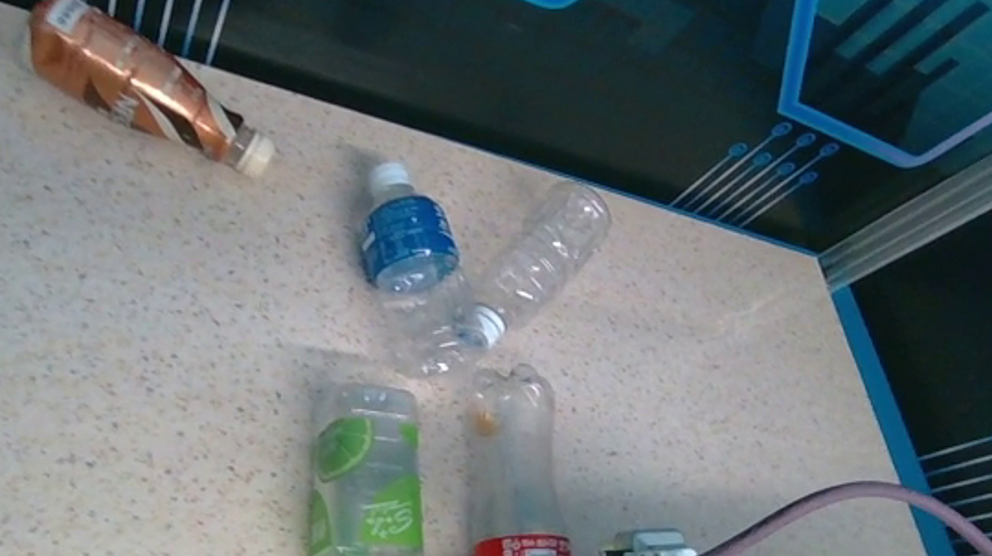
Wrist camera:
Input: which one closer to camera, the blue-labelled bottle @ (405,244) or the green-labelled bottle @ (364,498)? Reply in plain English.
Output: Closer: the green-labelled bottle
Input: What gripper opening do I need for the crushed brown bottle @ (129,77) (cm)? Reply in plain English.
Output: Around 5.1 cm across.
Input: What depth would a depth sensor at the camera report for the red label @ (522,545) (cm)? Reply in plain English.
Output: That's 42.4 cm.
